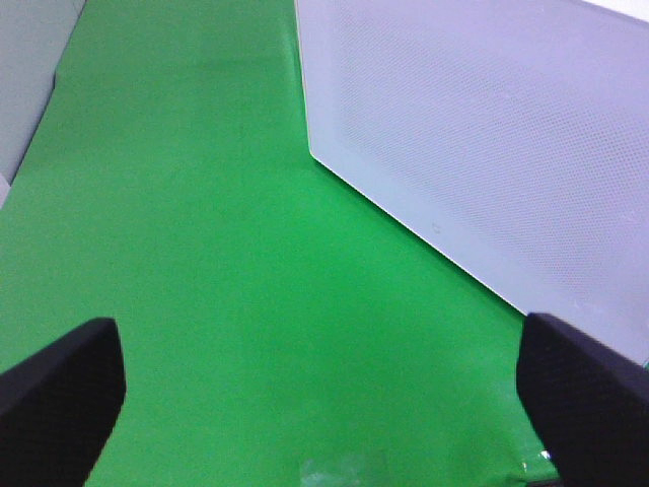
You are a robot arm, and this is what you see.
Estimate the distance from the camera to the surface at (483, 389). 37.7 cm.
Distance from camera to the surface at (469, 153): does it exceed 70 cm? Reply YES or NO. NO.
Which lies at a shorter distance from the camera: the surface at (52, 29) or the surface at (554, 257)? It's the surface at (554, 257).
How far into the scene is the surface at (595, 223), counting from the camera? The camera is 30.7 cm from the surface at (595, 223).
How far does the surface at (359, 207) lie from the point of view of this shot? The camera is 50.9 cm from the surface at (359, 207).
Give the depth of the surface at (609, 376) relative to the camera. I'd say 8.9 cm.
